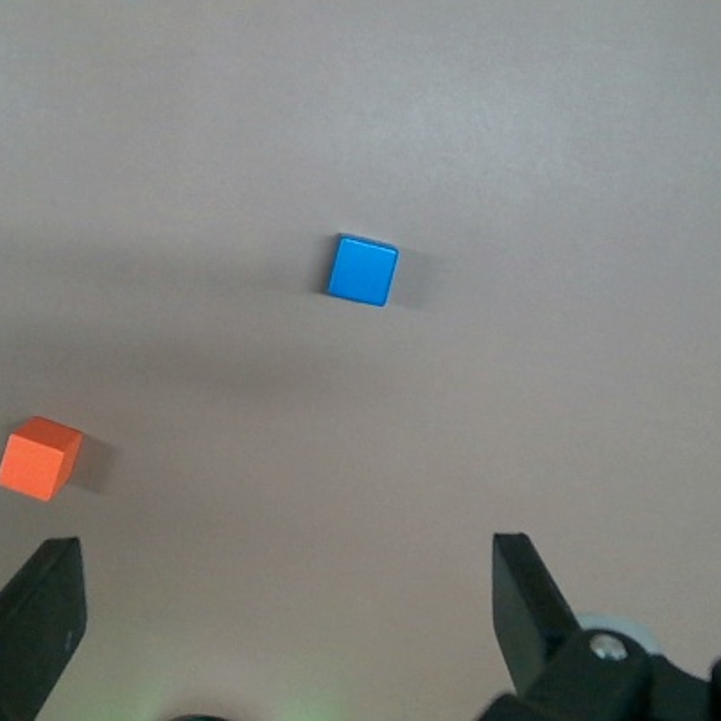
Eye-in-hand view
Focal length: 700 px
Q1. Suppose I flip the picture like a mirror. Where does the blue block near (363, 262) land relative to the orange-red cube near (40, 452): left or right? Format: JSON
A1. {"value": "left"}

Q2. If the blue block near (363, 262) drifted to the right in the image, would it gain clearance from the orange-red cube near (40, 452)? Format: JSON
A2. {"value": "yes"}

Q3. If you convert top-origin pixel y to y-up coordinates using y' = height - y, which has the smaller y', the orange-red cube near (40, 452) or the blue block near (363, 262)? Format: JSON
A3. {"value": "the orange-red cube"}

